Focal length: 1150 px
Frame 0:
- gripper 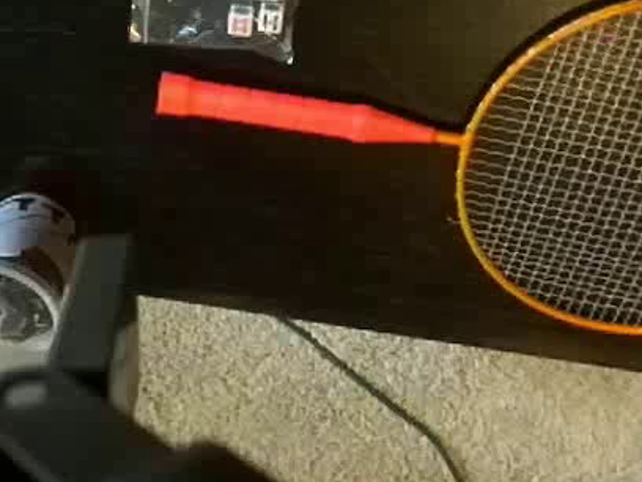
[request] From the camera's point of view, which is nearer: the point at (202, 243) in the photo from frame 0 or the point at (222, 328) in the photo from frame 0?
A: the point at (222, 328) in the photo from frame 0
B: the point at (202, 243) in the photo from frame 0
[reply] B
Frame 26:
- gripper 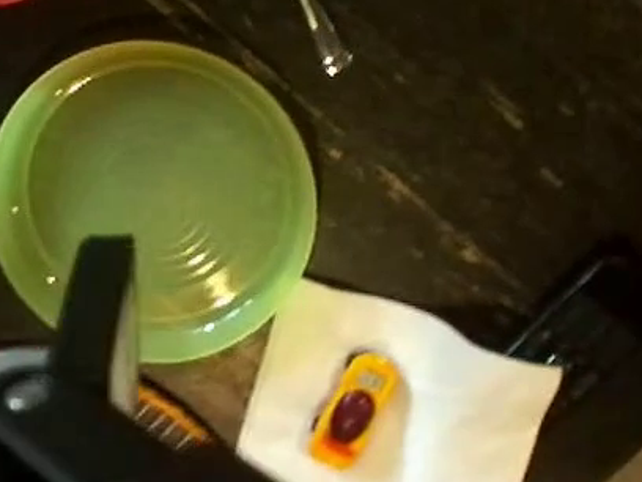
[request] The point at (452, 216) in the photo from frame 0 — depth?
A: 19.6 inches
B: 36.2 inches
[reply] B
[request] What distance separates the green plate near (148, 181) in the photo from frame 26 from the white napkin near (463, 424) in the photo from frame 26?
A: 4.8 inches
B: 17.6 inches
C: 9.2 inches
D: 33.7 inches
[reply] C
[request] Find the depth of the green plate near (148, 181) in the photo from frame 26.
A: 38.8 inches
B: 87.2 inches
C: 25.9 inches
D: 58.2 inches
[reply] C
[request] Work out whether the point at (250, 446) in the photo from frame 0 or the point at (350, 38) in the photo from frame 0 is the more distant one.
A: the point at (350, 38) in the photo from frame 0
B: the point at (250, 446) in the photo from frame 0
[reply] B
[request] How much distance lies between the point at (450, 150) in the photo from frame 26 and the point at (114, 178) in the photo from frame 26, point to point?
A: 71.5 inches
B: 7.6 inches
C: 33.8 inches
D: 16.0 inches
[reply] B
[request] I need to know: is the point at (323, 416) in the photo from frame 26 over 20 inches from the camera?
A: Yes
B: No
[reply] A
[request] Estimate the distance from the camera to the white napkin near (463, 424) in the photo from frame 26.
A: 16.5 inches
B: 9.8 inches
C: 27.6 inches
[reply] C
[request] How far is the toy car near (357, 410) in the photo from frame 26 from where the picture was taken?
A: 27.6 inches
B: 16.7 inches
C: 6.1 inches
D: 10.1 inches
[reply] A
